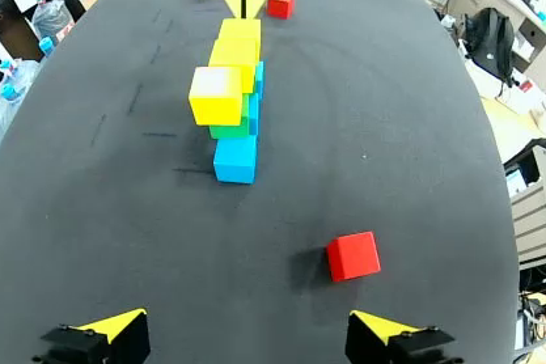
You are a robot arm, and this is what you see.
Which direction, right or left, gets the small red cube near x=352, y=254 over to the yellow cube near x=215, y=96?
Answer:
left
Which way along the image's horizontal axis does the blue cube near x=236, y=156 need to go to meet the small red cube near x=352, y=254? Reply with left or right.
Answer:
right
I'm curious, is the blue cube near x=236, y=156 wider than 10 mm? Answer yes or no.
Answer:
yes
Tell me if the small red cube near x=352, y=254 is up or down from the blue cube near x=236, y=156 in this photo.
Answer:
down
